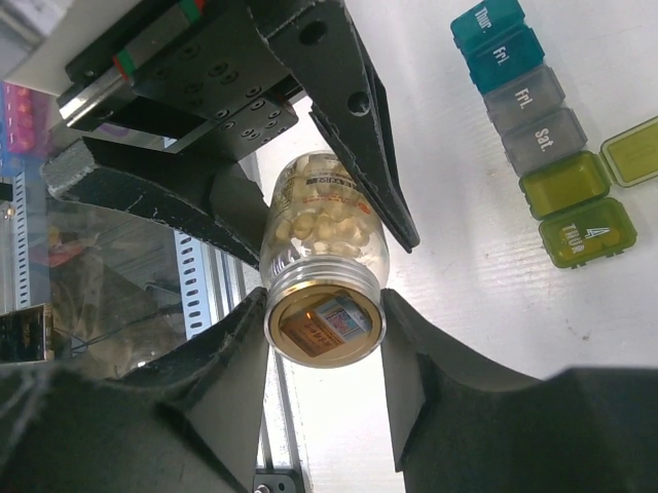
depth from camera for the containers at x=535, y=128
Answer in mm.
230 mm
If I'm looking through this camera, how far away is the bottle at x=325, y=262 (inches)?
4.9 in
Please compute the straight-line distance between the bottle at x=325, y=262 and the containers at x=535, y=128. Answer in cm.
17.5 cm
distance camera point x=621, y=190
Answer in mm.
224 mm
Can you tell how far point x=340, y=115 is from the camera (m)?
0.130 m
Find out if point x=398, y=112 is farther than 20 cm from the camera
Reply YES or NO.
YES
